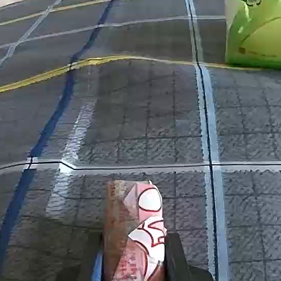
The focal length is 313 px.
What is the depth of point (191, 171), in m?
0.160
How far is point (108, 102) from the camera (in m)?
0.213
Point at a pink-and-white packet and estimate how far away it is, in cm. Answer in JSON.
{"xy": [135, 250], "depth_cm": 10.2}
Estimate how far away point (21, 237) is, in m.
0.150
